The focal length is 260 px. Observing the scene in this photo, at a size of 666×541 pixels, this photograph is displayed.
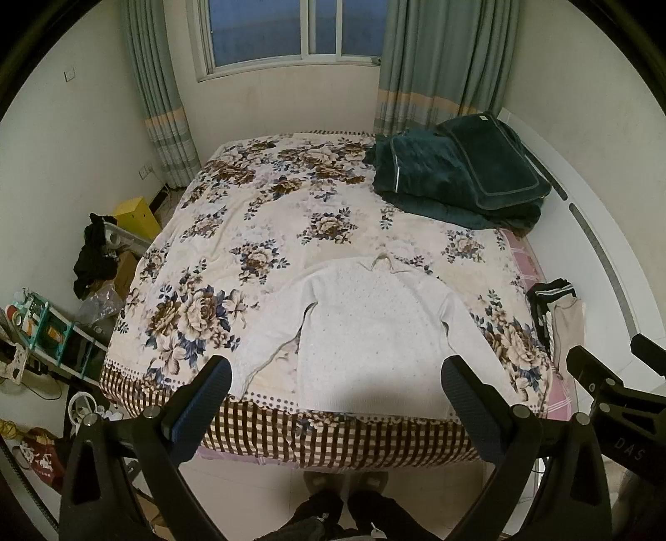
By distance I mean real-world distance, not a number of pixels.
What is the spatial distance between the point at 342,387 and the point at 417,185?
0.851 metres

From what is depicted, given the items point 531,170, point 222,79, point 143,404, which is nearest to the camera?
point 143,404

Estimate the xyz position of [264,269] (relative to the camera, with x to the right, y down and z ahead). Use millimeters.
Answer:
(-249, -44, 874)

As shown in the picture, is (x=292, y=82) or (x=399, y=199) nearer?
(x=399, y=199)

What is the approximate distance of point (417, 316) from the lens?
2.548 feet

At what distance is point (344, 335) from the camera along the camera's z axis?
73.9 centimetres

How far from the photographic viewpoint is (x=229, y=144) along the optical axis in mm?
1430

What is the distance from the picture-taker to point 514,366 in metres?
0.680

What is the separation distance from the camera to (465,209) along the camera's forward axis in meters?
0.990

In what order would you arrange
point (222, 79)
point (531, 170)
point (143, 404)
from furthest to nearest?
1. point (222, 79)
2. point (531, 170)
3. point (143, 404)

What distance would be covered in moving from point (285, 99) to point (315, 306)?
1.540 metres

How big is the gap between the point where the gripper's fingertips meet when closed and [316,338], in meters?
0.616

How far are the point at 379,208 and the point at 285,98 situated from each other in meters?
1.176

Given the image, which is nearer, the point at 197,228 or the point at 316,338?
the point at 316,338

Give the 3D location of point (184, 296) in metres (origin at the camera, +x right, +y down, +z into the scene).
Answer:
(-0.544, 0.051, 0.803)

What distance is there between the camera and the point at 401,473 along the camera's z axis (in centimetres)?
86.4

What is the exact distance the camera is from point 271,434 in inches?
22.77

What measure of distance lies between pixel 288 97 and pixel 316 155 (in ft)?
2.167

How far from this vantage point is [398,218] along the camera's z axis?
1039 mm

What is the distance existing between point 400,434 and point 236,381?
18.75 inches

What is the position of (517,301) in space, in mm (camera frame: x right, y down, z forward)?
(725, 76, 826)

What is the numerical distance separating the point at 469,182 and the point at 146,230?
2.006 meters

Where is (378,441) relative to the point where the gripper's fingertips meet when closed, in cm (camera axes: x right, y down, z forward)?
(11.3, 38.7, 44.5)

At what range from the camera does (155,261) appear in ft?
2.975

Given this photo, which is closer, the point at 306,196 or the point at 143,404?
the point at 143,404

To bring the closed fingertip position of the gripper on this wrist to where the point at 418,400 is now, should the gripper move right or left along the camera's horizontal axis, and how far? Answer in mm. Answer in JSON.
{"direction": "right", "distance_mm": 230}

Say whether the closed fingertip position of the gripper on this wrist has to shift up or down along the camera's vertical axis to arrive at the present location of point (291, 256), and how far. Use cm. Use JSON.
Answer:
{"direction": "up", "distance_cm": 12.8}
